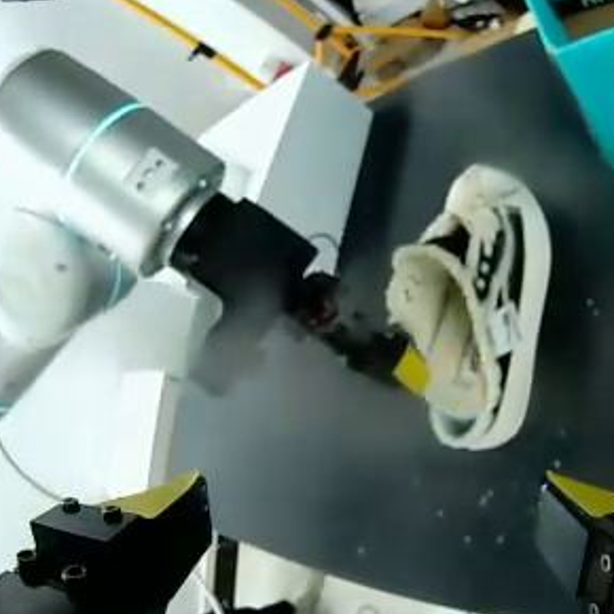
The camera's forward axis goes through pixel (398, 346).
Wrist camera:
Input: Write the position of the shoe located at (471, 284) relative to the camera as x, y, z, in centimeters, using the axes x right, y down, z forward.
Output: (7.0, -3.1, 32.6)
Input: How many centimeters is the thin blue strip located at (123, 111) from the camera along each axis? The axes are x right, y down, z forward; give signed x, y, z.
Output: (-16.0, -13.7, 22.7)
